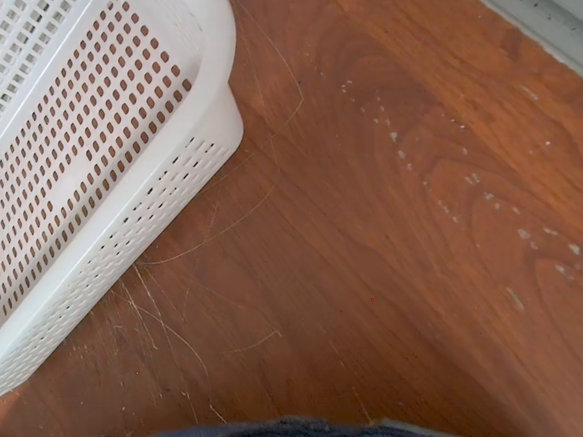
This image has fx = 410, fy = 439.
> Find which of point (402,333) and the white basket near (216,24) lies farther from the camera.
Point (402,333) is more distant.
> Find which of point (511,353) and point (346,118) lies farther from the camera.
Point (346,118) is more distant.
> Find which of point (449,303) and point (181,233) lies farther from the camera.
Point (181,233) is more distant.
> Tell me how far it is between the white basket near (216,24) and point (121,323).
It comes to 21.6 centimetres.
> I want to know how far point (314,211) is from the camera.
25.1 centimetres, roughly.
